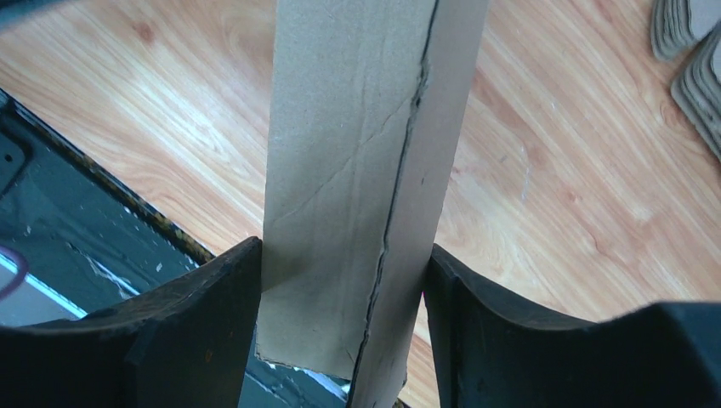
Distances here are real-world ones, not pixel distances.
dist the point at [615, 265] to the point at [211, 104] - 38.5 cm
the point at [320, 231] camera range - 12.8 cm
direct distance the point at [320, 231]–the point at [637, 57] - 30.0 cm
